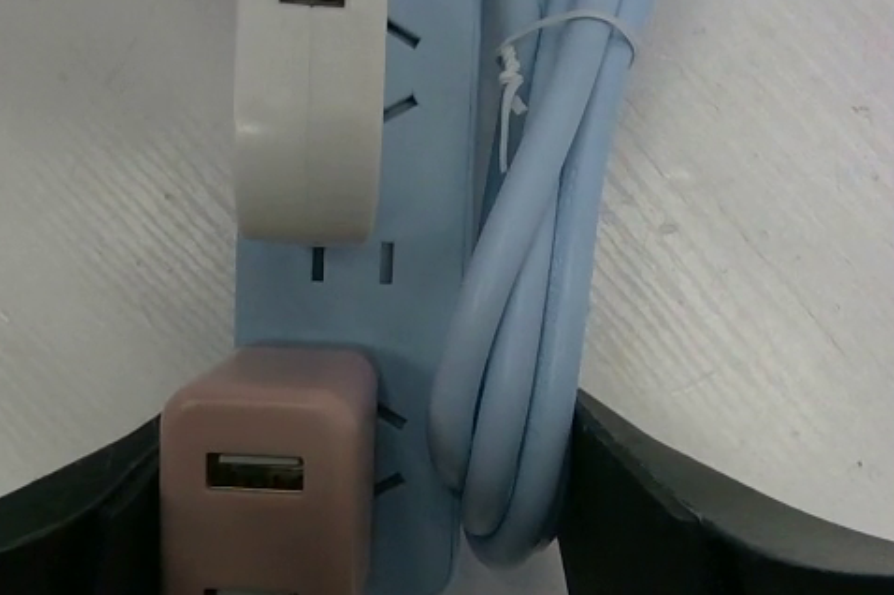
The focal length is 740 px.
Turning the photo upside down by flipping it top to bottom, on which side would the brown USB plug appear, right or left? left
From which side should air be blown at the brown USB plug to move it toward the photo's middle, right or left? left
